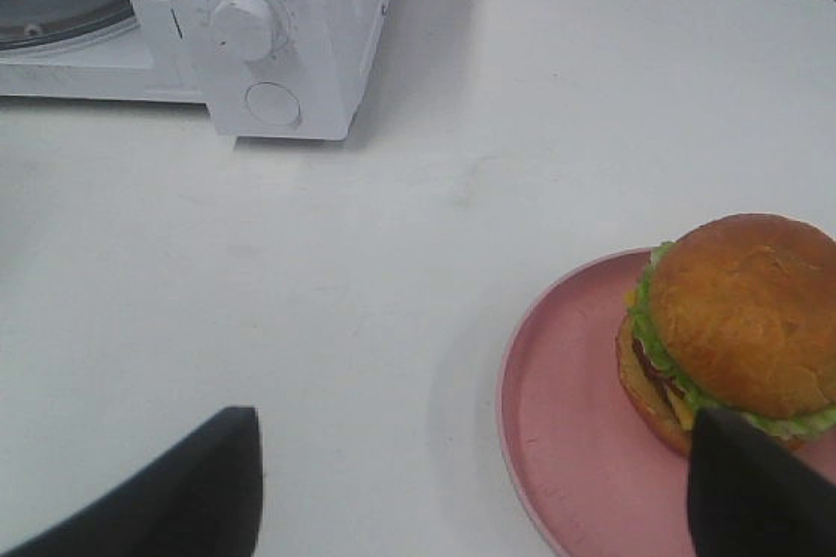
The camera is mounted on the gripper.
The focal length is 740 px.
the burger @ (762, 323) approach depth from the fingertips ... 6.8 in.
measured depth of the round pink plate @ (575, 444) ... 14.7 in.
